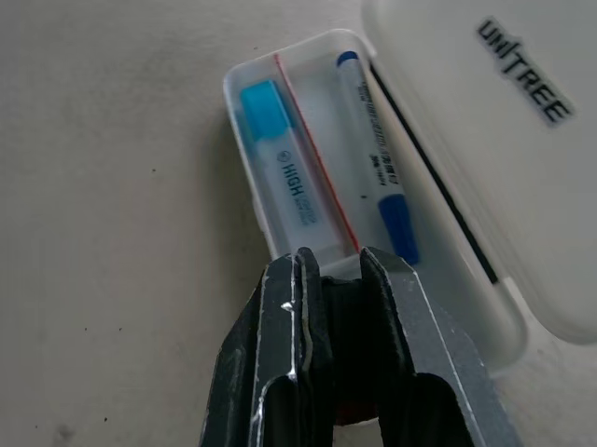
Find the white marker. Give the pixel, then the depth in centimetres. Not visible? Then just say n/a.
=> (373, 163), 17.9 cm
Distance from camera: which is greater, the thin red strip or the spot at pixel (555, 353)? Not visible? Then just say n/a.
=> Comparing the spot at pixel (555, 353) and the thin red strip, the more distant object is the thin red strip.
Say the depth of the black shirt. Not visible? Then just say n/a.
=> n/a
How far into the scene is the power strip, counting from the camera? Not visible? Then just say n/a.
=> n/a
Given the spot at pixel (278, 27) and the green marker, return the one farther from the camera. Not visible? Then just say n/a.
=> n/a
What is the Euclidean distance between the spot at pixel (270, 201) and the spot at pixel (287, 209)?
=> Measured in 3D, the distance from the spot at pixel (270, 201) to the spot at pixel (287, 209) is 1.0 cm.
